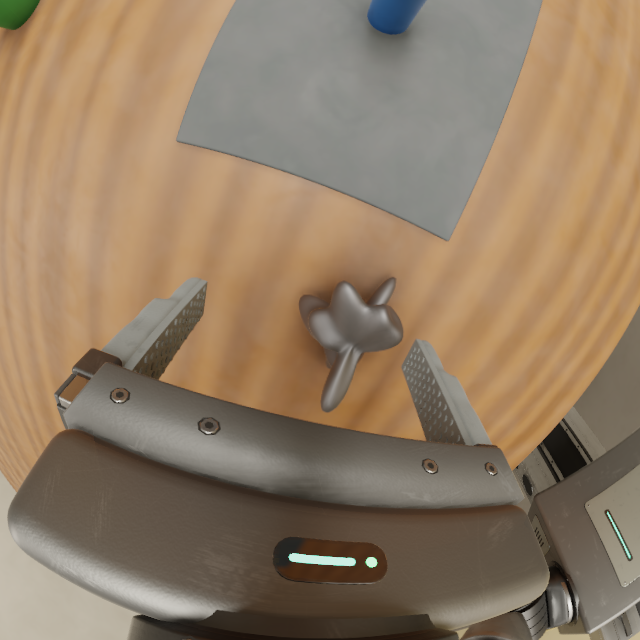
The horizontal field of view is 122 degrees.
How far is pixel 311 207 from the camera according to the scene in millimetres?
186

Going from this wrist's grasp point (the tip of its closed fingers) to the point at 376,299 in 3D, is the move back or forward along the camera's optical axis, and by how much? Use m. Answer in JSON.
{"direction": "forward", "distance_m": 0.045}

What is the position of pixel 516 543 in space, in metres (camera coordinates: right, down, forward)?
(0.043, 0.049, 0.043)

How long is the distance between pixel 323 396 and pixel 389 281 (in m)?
0.089

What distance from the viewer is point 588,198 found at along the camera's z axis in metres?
0.170

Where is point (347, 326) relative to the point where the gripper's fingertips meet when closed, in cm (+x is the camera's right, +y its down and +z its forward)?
(2.1, 0.0, 2.8)

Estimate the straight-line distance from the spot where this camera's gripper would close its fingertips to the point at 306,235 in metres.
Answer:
0.073

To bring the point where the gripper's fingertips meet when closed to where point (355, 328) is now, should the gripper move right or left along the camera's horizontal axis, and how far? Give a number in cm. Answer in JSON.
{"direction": "right", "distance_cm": 2.6}

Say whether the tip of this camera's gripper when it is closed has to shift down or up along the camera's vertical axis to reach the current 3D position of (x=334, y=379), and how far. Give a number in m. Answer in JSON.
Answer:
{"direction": "down", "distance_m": 0.034}

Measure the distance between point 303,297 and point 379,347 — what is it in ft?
0.206

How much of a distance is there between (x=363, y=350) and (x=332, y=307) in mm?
35

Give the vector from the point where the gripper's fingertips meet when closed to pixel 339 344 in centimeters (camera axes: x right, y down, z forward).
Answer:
(1.7, 1.2, 3.8)

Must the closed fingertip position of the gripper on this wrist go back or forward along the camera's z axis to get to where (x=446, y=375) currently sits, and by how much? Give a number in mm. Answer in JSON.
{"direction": "back", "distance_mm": 25}

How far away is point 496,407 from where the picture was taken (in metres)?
0.272

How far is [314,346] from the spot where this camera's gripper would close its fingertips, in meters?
0.084

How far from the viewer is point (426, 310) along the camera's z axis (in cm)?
22.0

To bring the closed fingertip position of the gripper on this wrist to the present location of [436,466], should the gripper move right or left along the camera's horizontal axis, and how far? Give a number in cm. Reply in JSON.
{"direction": "right", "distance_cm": 3.2}

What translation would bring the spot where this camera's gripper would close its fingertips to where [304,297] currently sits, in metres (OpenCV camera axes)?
(-0.006, -0.019, 0.053)

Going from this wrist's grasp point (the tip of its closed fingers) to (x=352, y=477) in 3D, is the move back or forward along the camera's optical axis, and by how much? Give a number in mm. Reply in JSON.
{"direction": "back", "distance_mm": 98}

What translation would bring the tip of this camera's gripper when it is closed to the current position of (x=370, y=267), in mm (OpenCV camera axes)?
(40, -40, 52)
